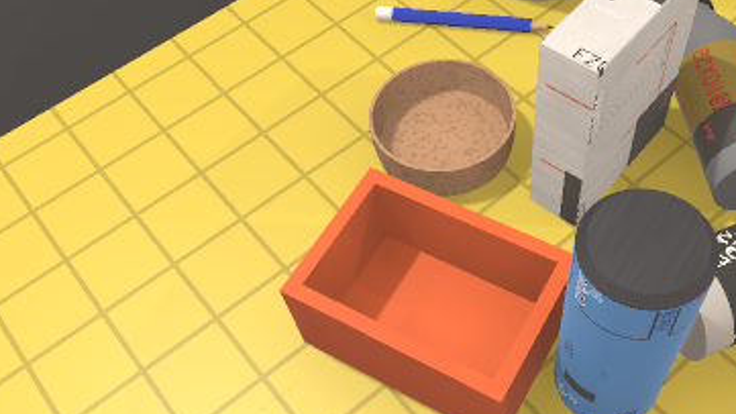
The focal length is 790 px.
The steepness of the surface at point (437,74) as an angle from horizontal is 87°.
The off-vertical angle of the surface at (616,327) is 0°.
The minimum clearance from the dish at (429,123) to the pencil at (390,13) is 5.5 centimetres.
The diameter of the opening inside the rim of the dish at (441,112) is 8.4 centimetres.
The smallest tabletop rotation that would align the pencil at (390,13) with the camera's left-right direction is 13°.
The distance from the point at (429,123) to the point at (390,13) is 9.9 centimetres.
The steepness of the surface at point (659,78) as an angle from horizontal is 90°.
